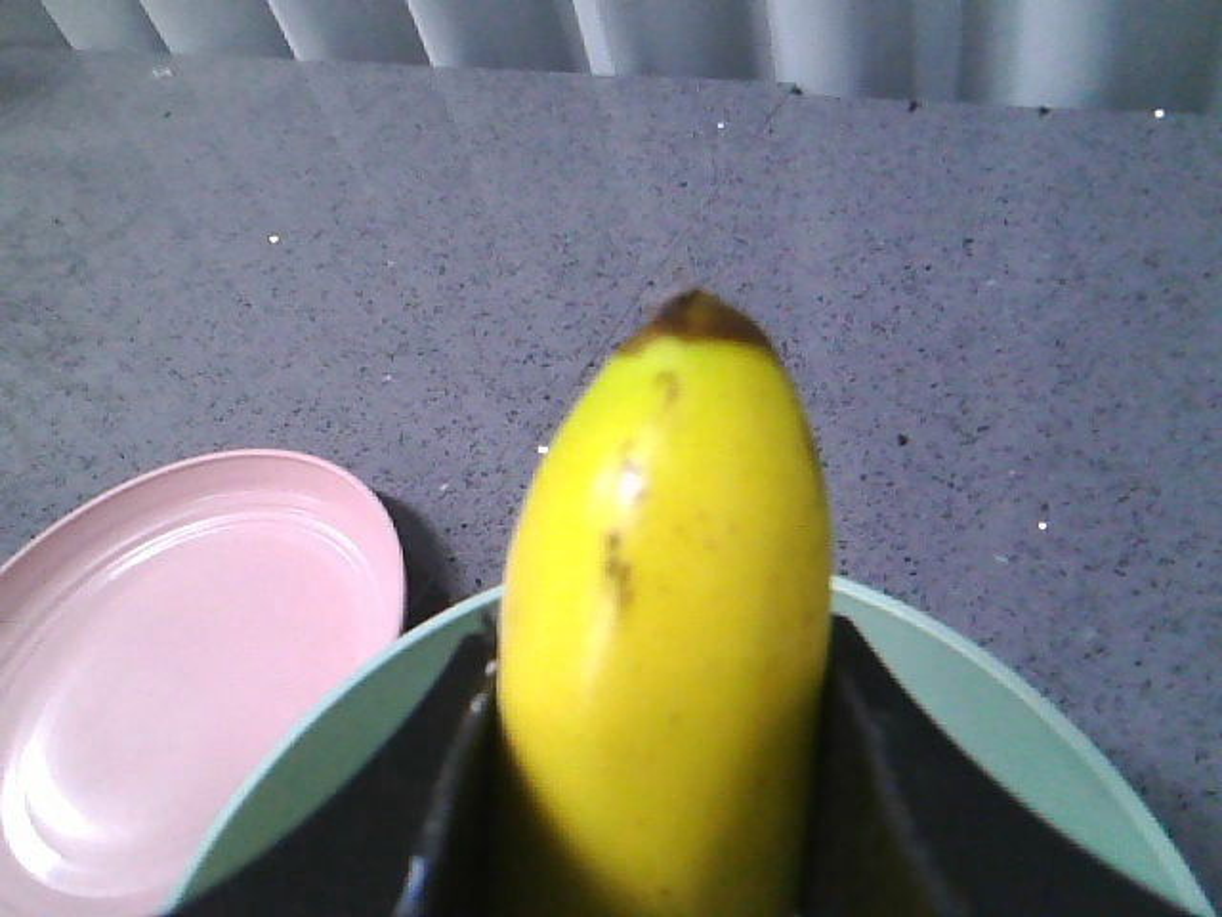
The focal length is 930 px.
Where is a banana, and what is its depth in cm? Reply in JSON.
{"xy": [669, 602], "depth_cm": 8.9}
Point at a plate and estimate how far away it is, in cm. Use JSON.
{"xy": [184, 616], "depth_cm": 36.8}
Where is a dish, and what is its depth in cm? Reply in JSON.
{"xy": [990, 711], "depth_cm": 18.6}
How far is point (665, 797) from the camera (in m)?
0.089
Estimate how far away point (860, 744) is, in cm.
8.4
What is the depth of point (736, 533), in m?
0.092
